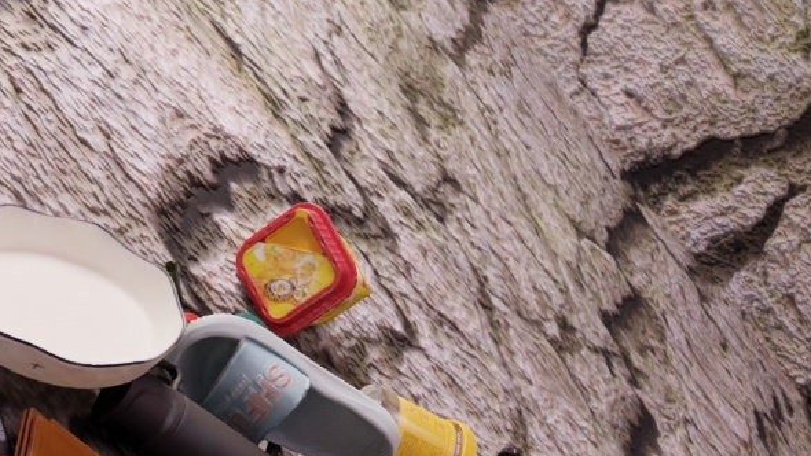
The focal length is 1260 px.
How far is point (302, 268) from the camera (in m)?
1.291
